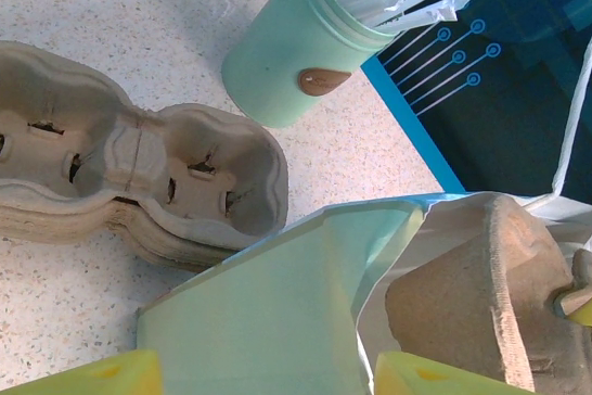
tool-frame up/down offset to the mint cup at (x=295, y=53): Up 3.2 centimetres
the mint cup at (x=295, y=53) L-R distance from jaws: Right 2.3 centimetres
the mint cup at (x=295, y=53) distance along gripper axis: 33.0 centimetres
